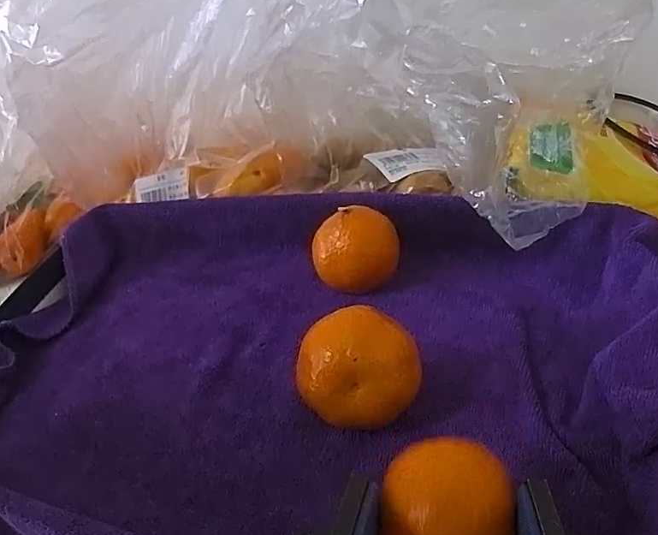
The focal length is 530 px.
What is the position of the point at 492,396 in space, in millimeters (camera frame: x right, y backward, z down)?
(60, -185, 48)

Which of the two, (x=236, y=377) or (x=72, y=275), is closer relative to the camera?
(x=236, y=377)

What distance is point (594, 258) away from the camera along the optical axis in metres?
0.227

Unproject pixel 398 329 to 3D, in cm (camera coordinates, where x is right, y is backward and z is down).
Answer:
(2.4, -17.8, 2.1)

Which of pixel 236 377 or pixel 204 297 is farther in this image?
pixel 204 297

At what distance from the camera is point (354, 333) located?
0.175 metres

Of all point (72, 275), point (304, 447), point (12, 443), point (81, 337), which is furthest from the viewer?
point (72, 275)

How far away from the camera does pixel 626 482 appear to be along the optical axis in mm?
137

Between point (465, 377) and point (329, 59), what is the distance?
16.3cm

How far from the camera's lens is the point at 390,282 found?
0.849 feet

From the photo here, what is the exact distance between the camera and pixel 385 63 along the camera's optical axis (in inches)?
8.65

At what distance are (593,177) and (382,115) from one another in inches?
4.93

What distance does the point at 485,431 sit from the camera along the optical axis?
17.3 centimetres

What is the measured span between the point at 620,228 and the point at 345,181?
151mm

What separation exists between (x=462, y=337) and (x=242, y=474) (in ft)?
0.350

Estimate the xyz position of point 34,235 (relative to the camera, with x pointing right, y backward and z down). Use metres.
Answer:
(-0.234, -0.371, -0.034)

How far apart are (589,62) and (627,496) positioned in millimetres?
174

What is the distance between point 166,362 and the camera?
0.241 metres

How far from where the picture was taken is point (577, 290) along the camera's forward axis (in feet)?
0.744

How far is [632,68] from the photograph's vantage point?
314 millimetres

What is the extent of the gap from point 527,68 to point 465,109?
57 millimetres

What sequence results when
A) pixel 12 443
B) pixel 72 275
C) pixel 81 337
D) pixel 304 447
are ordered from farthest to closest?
1. pixel 72 275
2. pixel 81 337
3. pixel 12 443
4. pixel 304 447

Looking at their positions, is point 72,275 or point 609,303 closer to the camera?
point 609,303
